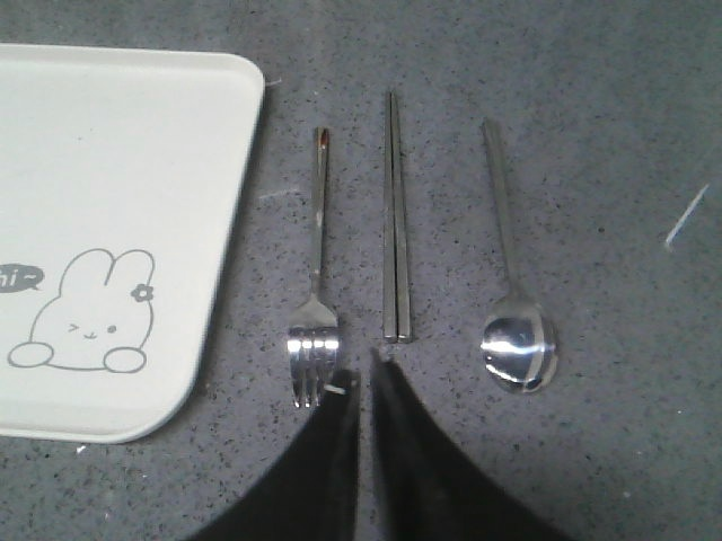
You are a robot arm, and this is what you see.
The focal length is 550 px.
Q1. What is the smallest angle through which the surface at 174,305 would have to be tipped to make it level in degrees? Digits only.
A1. 0

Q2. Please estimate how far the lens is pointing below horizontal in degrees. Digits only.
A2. 58

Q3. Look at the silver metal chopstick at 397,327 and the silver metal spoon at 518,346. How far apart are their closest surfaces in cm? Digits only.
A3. 3.5

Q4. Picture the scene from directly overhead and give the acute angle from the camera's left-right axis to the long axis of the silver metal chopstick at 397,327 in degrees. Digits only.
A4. 89

